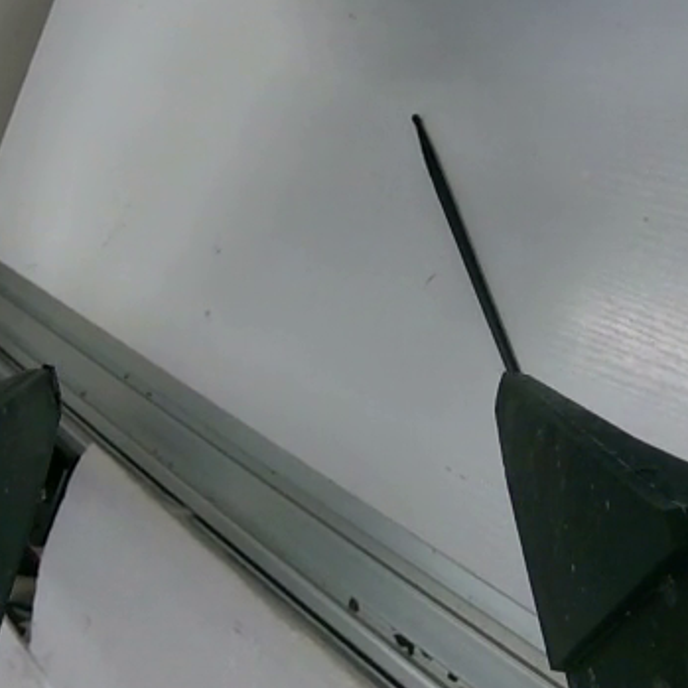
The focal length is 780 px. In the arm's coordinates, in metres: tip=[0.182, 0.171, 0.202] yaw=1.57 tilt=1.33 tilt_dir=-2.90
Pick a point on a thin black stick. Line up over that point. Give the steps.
Thin black stick: at (424, 138)
Spot straight below the gripper: (651, 478)
Error right in the image ~ -0.083 m
Error up in the image ~ 0.171 m
Image right, in the arm's axes = (cos(yaw), sin(yaw)) = (cos(1.57), sin(1.57)) = (0.001, 1.000)
Image up, in the arm's axes = (-sin(yaw), cos(yaw)) = (-1.000, 0.001)
Move = error right * image right + error up * image up = -0.083 * (0.001, 1.000) + 0.171 * (-1.000, 0.001) = (-0.171, -0.083) m
New position = tip + move = (0.182, 0.171) + (-0.171, -0.083) = (0.011, 0.088) m
Distance to move = sqrt((-0.171)**2 + (-0.083)**2) = 0.190 m
Lined up already (within 0.02 m)? 0.190 >= 0.02, so no
